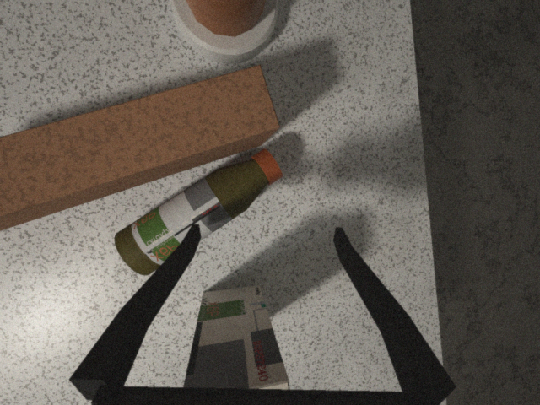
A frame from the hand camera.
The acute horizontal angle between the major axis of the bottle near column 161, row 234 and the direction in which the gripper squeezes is 34°.
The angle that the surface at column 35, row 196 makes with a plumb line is 90°.
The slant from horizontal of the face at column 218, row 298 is 90°.
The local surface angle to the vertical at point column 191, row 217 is 90°.
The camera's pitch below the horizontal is 79°.
